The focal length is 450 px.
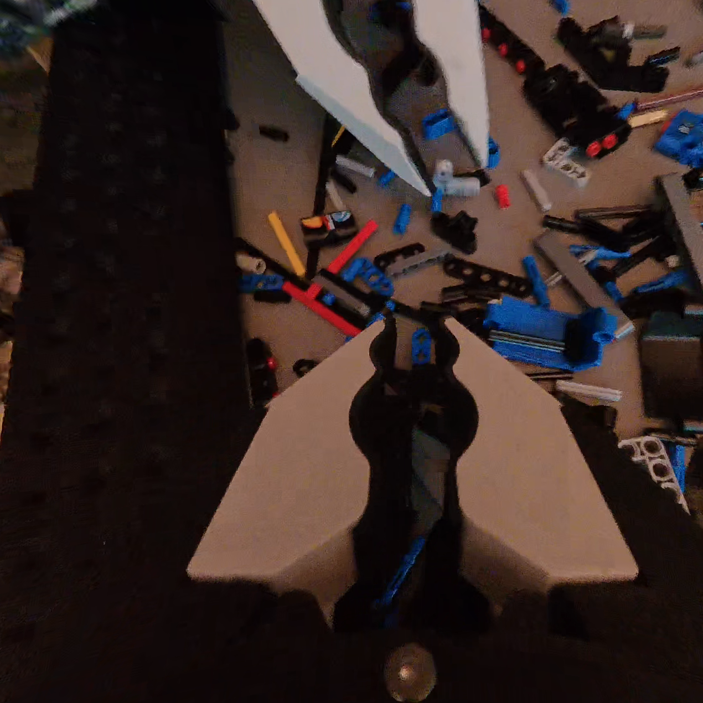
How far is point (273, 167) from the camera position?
0.791 feet

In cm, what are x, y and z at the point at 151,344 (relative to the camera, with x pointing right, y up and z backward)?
(-7.7, 0.2, -18.9)

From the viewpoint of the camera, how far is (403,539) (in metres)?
0.155

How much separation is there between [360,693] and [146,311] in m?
0.178

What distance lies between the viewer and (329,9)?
15.9 centimetres

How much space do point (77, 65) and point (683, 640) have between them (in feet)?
1.149

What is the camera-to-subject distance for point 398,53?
23.8cm

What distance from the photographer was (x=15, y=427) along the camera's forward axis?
19.3 cm

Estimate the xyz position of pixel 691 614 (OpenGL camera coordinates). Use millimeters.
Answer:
(45, -35, -52)

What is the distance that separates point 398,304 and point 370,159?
8.8 cm

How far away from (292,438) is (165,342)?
4.65 inches

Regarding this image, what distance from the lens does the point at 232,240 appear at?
0.215 metres

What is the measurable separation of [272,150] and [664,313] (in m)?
0.204

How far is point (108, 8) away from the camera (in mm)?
282

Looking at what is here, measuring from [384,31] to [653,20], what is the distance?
0.145 m

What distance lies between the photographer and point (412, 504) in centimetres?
15.9

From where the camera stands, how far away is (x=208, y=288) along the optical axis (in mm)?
197

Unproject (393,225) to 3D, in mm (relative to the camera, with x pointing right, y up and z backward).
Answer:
(21, 59, -210)
